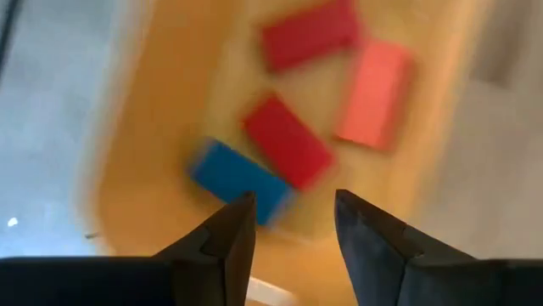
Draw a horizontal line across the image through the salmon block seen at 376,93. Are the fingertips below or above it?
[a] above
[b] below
b
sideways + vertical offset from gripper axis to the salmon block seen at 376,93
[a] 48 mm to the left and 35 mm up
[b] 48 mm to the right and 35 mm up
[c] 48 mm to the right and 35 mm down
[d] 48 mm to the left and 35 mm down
b
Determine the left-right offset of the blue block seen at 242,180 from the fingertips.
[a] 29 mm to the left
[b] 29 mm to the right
a
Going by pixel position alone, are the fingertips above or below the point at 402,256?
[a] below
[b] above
b
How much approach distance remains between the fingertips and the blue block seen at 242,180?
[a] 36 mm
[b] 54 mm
b
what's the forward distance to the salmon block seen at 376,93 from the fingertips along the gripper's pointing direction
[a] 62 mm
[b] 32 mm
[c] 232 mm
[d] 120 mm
a
